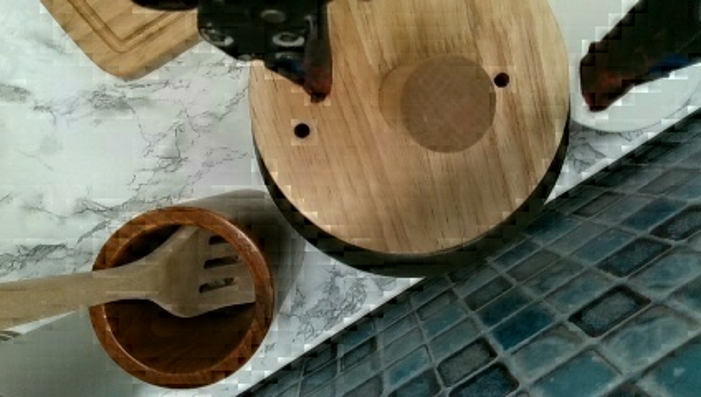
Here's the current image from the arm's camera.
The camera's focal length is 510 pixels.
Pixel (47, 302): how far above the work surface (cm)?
Around 18.6 cm.
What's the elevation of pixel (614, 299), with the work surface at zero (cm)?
Around 15.6 cm.
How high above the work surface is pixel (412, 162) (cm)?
Around 15.9 cm.
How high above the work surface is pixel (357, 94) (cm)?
Around 16.3 cm.
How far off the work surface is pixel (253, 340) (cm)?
Around 14.6 cm.
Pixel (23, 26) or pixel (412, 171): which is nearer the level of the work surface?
Pixel (23, 26).
